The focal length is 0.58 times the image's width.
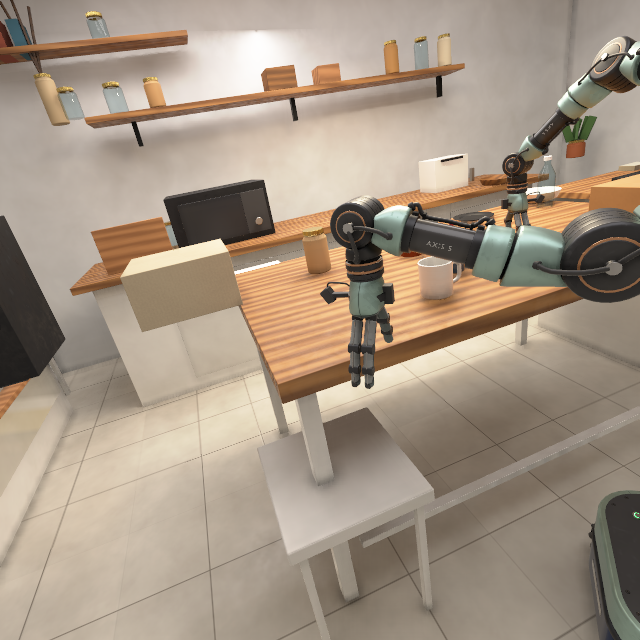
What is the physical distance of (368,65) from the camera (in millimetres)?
2973

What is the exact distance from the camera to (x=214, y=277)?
3.885 ft

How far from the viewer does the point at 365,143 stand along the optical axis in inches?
124.69

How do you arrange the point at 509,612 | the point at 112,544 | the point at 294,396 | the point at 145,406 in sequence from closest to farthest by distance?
the point at 294,396, the point at 509,612, the point at 112,544, the point at 145,406

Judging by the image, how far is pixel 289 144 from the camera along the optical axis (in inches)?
117.16

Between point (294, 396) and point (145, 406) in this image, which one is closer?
point (294, 396)

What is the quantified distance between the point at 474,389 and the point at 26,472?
220.7 cm

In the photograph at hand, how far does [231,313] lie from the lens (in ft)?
7.558

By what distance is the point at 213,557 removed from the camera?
1.339 m

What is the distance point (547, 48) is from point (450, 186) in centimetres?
197.4

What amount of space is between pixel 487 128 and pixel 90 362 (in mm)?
4009

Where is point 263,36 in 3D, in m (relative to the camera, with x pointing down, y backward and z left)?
(-2.010, -2.682, 0.401)

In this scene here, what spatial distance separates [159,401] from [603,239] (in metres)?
2.406

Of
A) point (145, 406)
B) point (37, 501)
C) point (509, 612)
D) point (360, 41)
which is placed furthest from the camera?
point (360, 41)

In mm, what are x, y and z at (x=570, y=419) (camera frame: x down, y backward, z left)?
(431, -1638, -1085)

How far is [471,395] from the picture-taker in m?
1.896

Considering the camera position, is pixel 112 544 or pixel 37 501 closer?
pixel 112 544

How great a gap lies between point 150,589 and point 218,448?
2.145 ft

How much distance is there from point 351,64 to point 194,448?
9.681 feet

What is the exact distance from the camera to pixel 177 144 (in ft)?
8.955

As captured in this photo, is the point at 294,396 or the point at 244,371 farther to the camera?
the point at 244,371

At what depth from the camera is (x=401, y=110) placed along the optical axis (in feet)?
10.413

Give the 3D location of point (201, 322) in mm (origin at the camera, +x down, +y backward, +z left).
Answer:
(15, -2262, 708)
